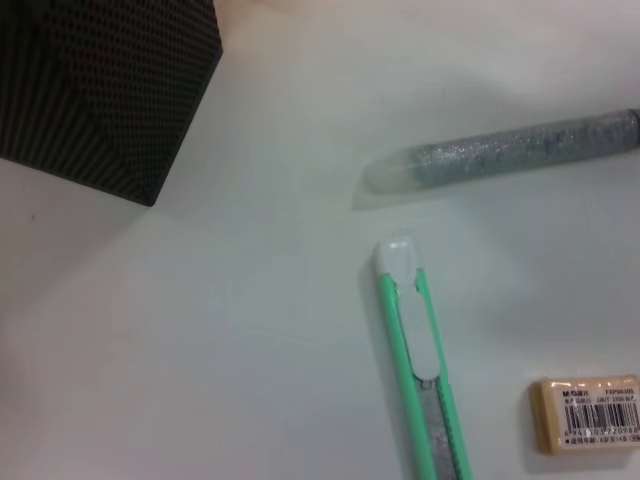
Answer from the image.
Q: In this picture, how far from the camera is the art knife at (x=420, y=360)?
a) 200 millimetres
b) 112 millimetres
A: a) 200 millimetres
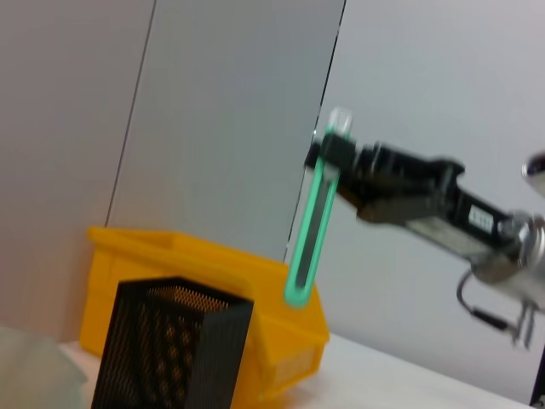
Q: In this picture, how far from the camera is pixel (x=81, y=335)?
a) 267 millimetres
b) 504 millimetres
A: b) 504 millimetres
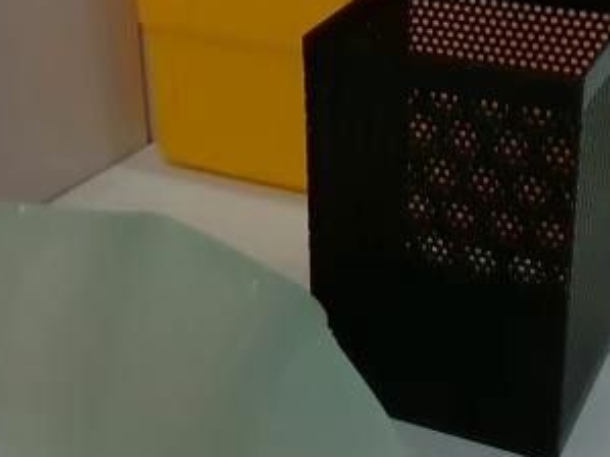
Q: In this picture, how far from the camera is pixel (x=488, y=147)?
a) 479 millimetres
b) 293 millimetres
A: b) 293 millimetres
